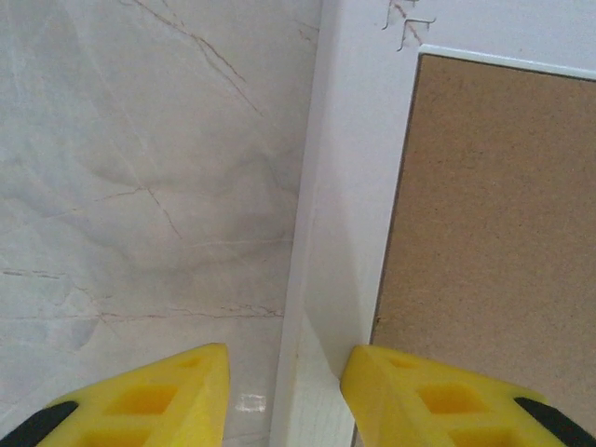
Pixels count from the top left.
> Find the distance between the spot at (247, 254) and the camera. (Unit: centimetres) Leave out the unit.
10.5
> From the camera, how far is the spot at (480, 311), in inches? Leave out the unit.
4.5
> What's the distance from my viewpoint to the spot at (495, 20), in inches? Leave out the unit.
3.2
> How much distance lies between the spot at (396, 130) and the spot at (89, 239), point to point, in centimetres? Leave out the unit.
8.5
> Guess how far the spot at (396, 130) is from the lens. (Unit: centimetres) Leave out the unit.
8.3
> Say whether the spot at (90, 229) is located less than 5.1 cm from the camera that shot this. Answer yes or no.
no
